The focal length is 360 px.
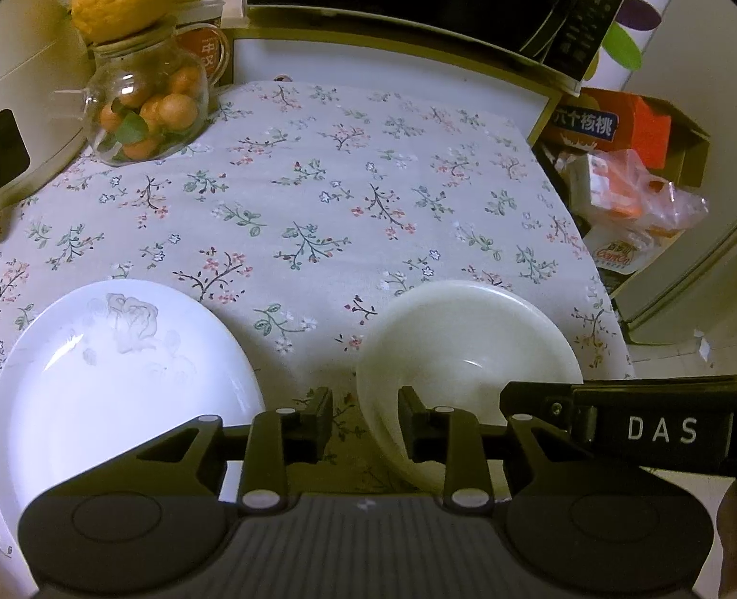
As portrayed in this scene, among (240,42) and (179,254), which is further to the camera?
(240,42)

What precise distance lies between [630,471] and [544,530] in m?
0.031

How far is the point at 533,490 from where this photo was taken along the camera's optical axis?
5.8cm

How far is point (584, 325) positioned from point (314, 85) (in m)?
0.419

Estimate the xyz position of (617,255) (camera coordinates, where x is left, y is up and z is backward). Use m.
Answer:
(-0.519, 0.097, -0.603)

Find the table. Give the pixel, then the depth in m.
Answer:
[348, 189], 0.302 m

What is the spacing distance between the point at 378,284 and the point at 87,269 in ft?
0.743

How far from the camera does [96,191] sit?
0.243 metres

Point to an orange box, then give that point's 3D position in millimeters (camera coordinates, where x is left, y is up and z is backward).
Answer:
(610, 127), at (-442, 318, -478)

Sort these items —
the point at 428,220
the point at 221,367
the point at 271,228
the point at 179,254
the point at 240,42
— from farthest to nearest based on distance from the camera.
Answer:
the point at 240,42 → the point at 428,220 → the point at 271,228 → the point at 179,254 → the point at 221,367

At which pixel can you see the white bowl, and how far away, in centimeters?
(467, 351), 19.6 centimeters

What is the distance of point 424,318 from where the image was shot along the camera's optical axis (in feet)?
0.604

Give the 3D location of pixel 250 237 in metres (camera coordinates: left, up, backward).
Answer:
(0.087, 0.046, -0.250)

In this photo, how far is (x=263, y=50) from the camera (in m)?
0.367

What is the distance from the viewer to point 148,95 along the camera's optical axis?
0.250 metres

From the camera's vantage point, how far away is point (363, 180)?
0.314 metres

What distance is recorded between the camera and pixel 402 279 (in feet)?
0.853

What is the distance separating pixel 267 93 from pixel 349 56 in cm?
12.4

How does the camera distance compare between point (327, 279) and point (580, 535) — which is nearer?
point (580, 535)

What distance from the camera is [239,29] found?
0.333 metres
